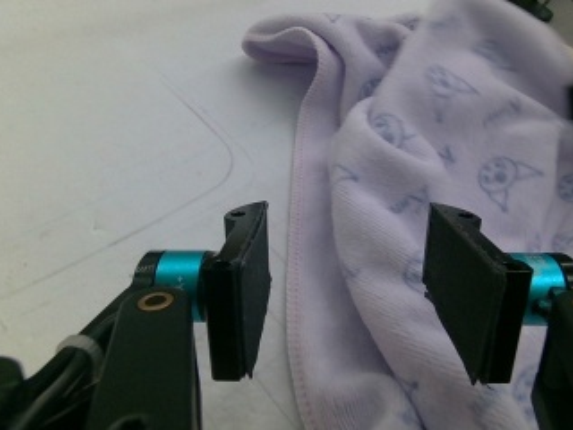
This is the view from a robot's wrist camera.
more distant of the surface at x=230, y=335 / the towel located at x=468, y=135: The towel located at x=468, y=135
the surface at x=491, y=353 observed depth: 7 centimetres
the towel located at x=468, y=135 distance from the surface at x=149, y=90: 18 centimetres
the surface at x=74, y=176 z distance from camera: 19 centimetres
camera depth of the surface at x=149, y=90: 24 centimetres
